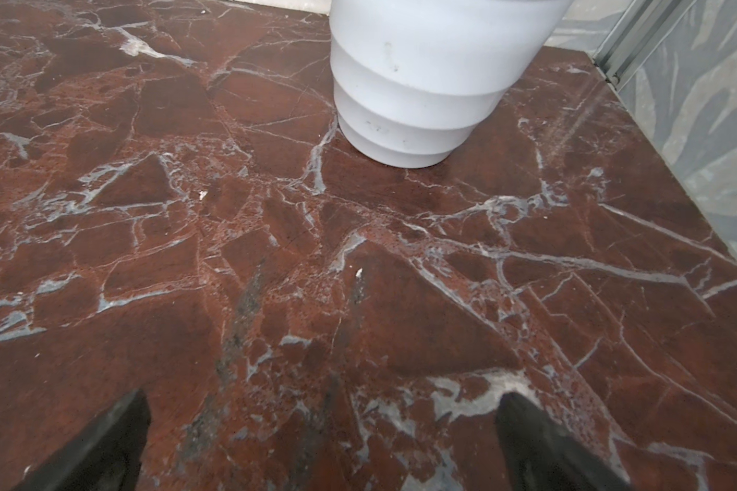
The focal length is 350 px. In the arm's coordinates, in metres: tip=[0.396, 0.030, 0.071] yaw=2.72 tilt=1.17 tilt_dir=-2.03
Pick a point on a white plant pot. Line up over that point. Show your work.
White plant pot: pixel (436, 42)
Going straight down, the gripper lands at: (299, 448)
Error right in the image ≈ 0.052 m
Error up in the image ≈ 0.133 m
Image right, in the arm's axes = (cos(yaw), sin(yaw)) = (cos(2.72), sin(2.72)) = (-0.912, 0.409)
Image up, in the arm's axes = (-sin(yaw), cos(yaw)) = (-0.409, -0.912)
Move = error right × image right + error up × image up = 0.052 × (-0.912, 0.409) + 0.133 × (-0.409, -0.912) = (-0.102, -0.100) m
New position = tip + move = (0.396, 0.030) + (-0.102, -0.100) = (0.294, -0.070) m
Length of the move = √((-0.102)² + (-0.100)²) = 0.143 m
Already lined up (within 0.02 m)? 0.143 ≥ 0.02, so no
